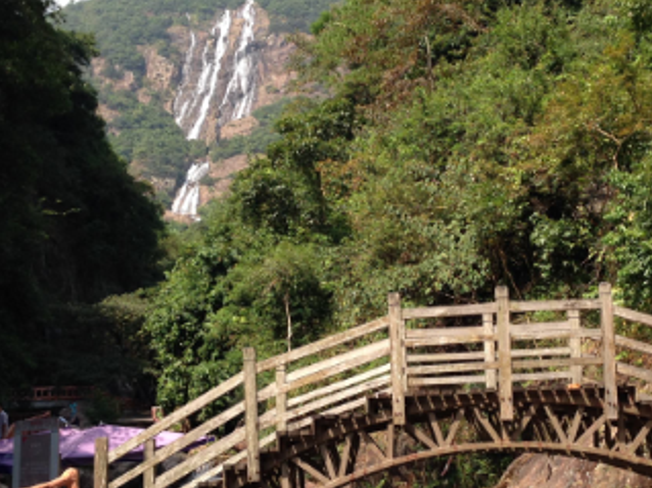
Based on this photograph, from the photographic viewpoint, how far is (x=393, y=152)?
102 ft

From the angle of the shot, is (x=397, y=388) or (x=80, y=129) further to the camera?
(x=80, y=129)

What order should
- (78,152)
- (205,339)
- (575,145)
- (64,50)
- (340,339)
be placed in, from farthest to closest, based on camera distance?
(78,152)
(64,50)
(205,339)
(575,145)
(340,339)

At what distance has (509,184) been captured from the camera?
2384 centimetres

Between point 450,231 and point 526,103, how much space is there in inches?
152

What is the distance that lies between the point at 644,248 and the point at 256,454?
26.5 feet

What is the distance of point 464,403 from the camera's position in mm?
13674

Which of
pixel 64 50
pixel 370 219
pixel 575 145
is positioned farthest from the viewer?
pixel 64 50

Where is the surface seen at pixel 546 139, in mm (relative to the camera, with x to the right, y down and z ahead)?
(4759, -2244, 22792)

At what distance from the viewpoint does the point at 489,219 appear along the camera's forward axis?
2401 cm

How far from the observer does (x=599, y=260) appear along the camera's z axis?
903 inches

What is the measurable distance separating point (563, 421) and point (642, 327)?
240 inches

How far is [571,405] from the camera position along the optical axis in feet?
44.2

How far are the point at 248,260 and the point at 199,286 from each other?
8.60 feet

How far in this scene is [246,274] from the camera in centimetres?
3214

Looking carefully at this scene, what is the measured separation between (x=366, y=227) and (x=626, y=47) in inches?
305

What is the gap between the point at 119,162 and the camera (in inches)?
2170

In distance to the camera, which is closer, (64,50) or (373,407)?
(373,407)

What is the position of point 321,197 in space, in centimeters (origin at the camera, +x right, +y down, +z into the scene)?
(-13, -158, 3571)

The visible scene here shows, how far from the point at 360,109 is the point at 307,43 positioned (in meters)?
9.56

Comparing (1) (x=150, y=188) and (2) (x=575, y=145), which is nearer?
(2) (x=575, y=145)

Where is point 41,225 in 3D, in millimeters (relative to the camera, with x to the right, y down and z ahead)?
(-10312, -660, 38713)

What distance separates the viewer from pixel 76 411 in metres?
34.3
